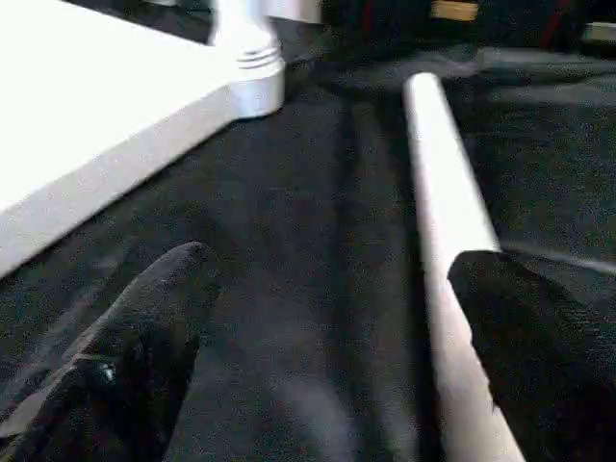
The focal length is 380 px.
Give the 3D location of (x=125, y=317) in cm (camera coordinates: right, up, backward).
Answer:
(-3.2, -1.4, -6.6)

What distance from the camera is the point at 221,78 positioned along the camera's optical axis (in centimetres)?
32.5

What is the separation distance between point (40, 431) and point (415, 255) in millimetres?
216

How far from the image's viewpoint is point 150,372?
0.065 m

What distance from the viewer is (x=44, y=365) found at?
188 mm

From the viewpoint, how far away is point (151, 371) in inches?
2.55

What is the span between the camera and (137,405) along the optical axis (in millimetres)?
62

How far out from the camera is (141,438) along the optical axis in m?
0.063

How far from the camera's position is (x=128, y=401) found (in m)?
0.060

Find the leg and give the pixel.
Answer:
(443, 221)

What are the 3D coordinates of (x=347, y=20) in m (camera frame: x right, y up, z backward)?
(0.056, 0.291, -0.514)

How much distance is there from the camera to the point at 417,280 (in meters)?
0.224
